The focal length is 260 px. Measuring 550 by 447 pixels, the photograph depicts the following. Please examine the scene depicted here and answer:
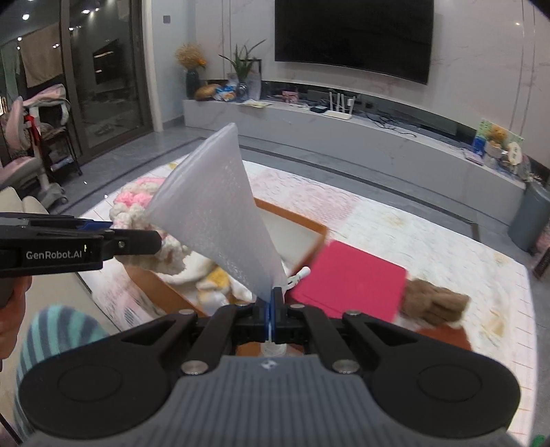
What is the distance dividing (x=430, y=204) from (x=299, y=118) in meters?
1.13

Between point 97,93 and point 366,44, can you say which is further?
point 97,93

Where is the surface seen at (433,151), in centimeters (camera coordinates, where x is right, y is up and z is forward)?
(105.5, 52.3, 138.2)

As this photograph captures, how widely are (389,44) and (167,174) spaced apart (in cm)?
161.8

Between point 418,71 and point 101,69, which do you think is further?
point 101,69

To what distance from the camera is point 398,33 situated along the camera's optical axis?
3.790 feet

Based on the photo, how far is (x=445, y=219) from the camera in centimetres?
127.7

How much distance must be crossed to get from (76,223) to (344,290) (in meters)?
0.28

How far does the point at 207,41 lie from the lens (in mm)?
2054

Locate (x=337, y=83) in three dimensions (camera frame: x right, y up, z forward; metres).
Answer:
(0.506, 1.151, 1.720)

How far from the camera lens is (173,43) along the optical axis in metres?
2.02

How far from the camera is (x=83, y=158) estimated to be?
6.394 ft

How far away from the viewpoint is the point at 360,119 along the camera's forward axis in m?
1.67

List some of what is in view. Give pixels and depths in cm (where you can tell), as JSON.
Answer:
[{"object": "orange box", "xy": [292, 220], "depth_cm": 40.4}, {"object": "white bubble-wrap pouch", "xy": [220, 213]}, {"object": "red-lidded box", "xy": [350, 278], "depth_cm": 29.7}]

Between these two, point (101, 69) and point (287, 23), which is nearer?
point (287, 23)

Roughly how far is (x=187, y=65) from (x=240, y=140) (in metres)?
1.07

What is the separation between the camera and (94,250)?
0.13m

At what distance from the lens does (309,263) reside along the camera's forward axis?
1.083 ft
